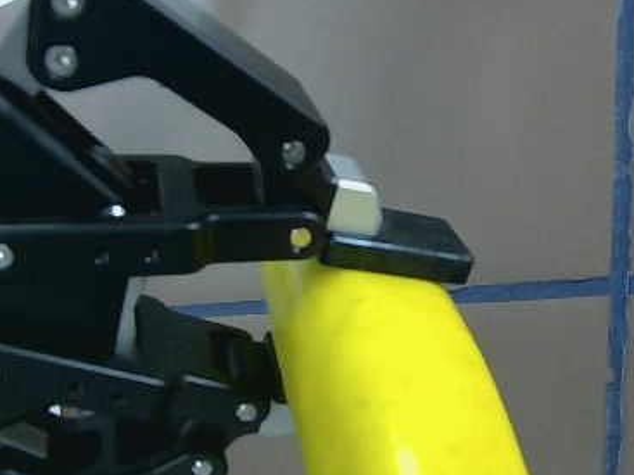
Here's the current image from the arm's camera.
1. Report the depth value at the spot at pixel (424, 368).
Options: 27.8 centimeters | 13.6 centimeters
13.6 centimeters
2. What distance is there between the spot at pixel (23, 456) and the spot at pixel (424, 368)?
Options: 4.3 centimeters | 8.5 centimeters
8.5 centimeters
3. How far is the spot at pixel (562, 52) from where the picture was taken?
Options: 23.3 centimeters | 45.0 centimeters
45.0 centimeters
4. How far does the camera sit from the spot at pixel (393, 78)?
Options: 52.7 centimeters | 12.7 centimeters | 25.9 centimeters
52.7 centimeters
